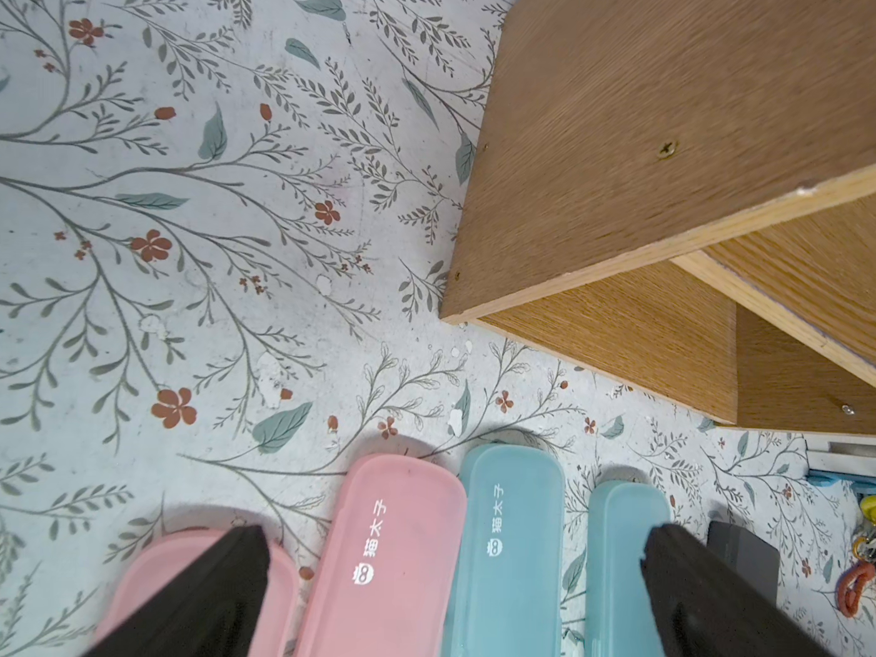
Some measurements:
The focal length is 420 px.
For the arm to point straight at the teal case seen at 618,555, its up/down shift in the gripper's own frame is 7.8 in down.
The distance from the camera to the teal case seen at 618,555 is 12.0 in.
The TCP must translate sideways to align with the teal case seen at 618,555, by 4.3 in to the right.
